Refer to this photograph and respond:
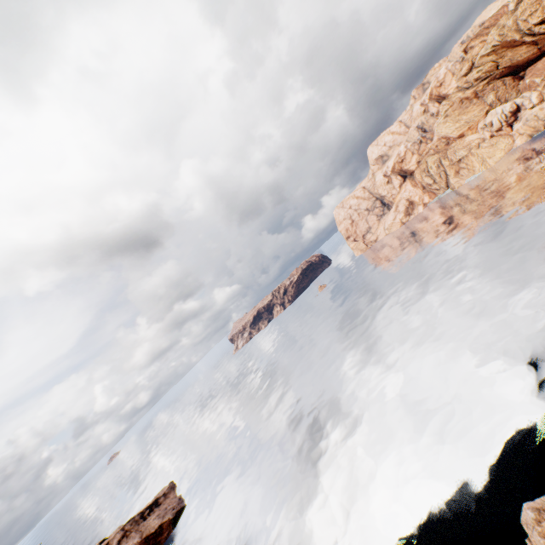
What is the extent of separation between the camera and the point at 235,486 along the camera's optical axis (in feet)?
174

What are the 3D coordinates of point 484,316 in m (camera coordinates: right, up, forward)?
(30.63, -6.32, 39.28)

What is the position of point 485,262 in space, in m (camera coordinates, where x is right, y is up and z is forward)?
(39.24, 1.80, 50.12)

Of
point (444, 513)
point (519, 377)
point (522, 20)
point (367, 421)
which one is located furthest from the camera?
point (522, 20)

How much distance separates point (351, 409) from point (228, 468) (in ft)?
116

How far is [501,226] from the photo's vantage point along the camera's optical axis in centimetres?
5631

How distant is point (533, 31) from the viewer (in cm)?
7525

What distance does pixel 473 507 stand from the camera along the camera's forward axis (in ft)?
74.3

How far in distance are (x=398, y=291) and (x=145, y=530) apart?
78.7m

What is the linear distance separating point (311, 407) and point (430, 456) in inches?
1153

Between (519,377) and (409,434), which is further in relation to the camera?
(409,434)

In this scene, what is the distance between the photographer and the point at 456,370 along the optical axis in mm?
35438

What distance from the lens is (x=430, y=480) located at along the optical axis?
2691 centimetres

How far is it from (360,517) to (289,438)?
2441cm

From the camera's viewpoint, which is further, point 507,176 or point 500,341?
point 507,176

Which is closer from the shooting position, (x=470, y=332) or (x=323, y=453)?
(x=470, y=332)

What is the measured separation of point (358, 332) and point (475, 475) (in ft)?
143

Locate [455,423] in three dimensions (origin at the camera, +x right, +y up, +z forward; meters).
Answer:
(19.91, -16.48, 29.70)

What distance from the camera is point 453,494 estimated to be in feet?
80.4

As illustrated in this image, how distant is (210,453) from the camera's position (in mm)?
77188

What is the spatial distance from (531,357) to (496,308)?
441 inches

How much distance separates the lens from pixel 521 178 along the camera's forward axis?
67938 millimetres

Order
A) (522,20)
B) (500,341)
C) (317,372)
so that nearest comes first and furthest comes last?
(500,341) < (317,372) < (522,20)
